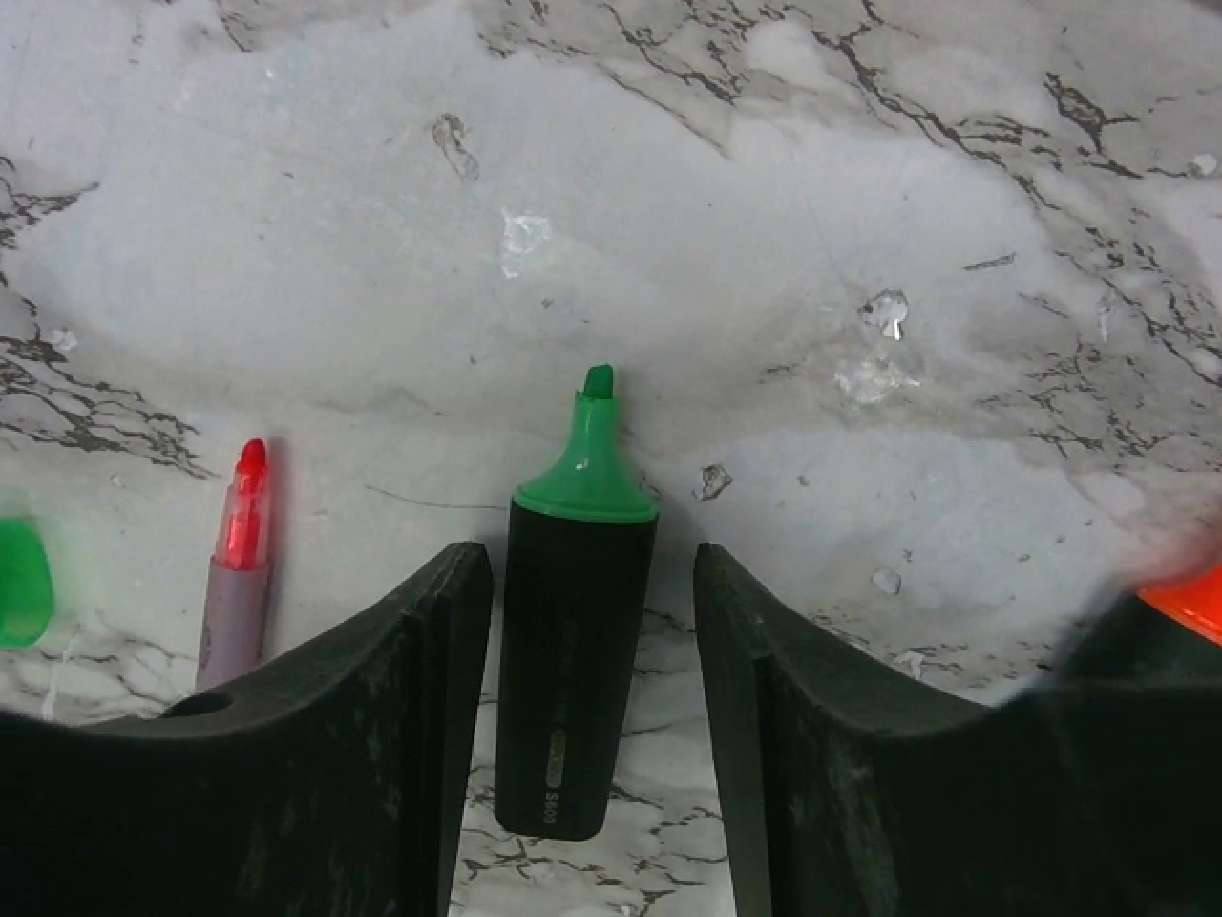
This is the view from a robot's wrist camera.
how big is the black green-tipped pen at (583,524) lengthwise Measured end to end, the black green-tipped pen at (583,524) is approximately 9.5 centimetres.
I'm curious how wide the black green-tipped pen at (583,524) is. To fit around the black green-tipped pen at (583,524), the fingers should spread 2.6 centimetres.
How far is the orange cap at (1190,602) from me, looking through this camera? The distance from the camera to the orange cap at (1190,602) is 13.9 centimetres.
